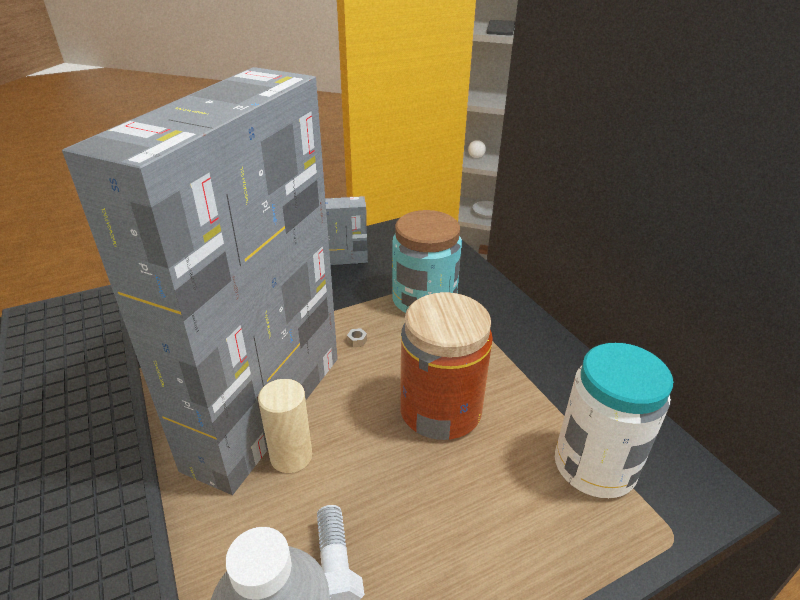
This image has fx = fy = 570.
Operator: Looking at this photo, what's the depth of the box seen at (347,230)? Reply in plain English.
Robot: I'd say 731 millimetres.
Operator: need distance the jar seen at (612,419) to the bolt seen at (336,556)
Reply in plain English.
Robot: About 225 millimetres apart.
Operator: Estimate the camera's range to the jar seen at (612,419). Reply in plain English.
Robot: It's 423 millimetres away.
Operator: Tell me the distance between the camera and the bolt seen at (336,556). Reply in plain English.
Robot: Roughly 414 millimetres.
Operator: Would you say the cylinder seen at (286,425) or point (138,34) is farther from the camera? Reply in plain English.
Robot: Point (138,34) is the more distant one.
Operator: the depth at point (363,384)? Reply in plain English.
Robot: Its depth is about 586 millimetres.
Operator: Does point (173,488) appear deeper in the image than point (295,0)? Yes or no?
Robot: no
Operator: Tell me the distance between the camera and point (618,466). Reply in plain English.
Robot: 451 millimetres or so.
